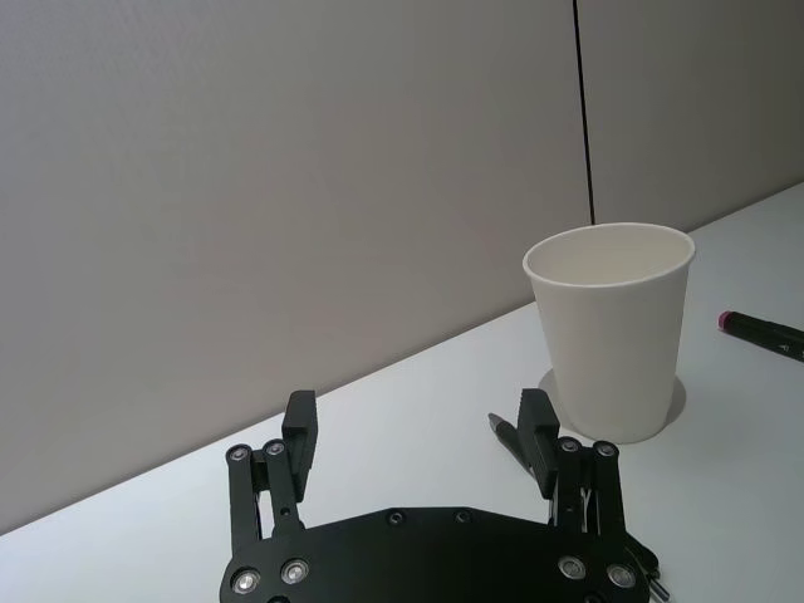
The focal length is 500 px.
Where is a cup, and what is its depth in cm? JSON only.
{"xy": [623, 367], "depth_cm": 26.3}
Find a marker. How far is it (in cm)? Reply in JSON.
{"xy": [783, 339], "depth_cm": 32.3}
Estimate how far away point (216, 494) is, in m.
0.342
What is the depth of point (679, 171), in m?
0.507
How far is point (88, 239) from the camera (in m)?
0.318
